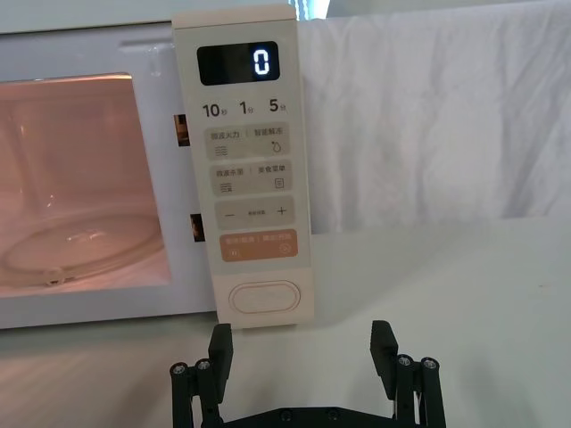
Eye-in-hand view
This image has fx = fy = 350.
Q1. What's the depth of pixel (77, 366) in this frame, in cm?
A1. 28.1 cm

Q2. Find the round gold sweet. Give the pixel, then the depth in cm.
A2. I don't see the round gold sweet anywhere in the frame.

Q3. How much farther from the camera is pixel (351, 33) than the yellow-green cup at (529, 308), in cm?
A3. I can't answer that: there isn't a yellow-green cup in the photo.

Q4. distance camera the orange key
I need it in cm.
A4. 26.8 cm

